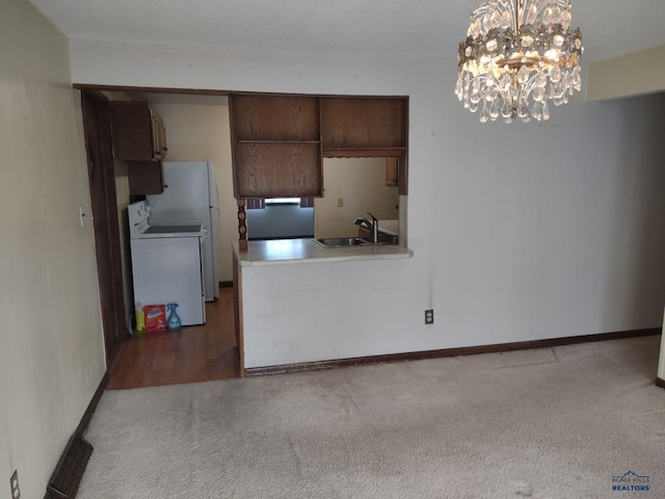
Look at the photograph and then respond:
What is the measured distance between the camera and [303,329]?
3.33 meters

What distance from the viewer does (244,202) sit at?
3.29 metres

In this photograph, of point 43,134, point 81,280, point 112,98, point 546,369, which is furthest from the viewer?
point 112,98

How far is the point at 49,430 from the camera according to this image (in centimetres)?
207

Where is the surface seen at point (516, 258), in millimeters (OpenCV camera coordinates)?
(1454, 70, 3643)

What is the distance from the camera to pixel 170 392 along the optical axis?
3.05 metres

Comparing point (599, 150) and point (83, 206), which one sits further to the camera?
point (599, 150)

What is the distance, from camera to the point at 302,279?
3285 millimetres

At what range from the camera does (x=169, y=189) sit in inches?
195

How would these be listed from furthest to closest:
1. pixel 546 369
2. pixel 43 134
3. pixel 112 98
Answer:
pixel 112 98
pixel 546 369
pixel 43 134

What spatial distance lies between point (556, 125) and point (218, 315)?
11.7 feet

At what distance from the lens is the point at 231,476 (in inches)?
86.2

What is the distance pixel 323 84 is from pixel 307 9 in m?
0.88

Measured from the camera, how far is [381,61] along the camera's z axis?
126 inches

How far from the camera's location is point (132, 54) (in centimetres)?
285

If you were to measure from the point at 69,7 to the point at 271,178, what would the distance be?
1.50 m

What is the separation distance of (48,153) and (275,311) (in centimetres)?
168

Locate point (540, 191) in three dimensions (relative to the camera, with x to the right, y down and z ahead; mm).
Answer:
(1619, -448, 3590)

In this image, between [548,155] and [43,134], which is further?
[548,155]

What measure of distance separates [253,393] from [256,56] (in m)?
2.21

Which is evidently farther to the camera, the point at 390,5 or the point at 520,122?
the point at 520,122

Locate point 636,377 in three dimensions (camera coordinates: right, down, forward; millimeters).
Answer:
(2116, 894, 3217)

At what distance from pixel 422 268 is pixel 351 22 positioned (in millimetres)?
1792
